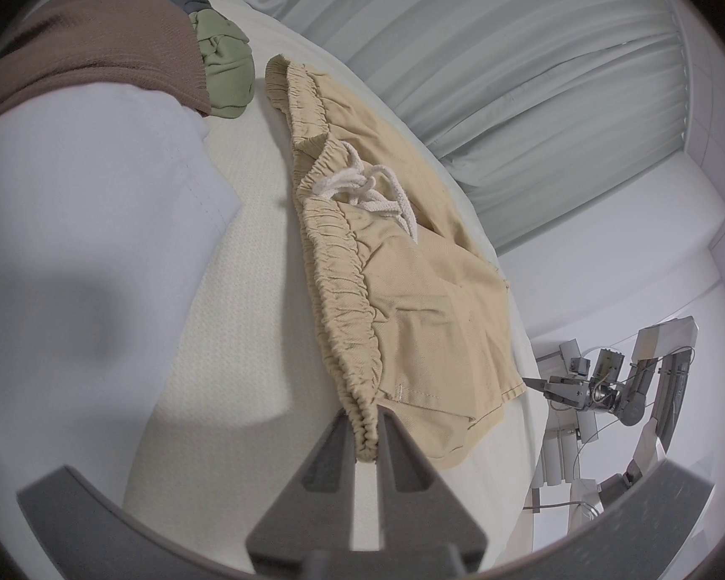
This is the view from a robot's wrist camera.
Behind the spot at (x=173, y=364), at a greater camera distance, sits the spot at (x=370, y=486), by 2.5 cm.
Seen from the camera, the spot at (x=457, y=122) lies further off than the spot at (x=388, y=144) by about 79.5 cm.
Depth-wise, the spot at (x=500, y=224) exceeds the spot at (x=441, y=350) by 153.3 cm.
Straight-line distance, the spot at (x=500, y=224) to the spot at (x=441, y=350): 201.1 cm.
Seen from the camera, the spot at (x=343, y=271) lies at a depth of 10.8 cm.
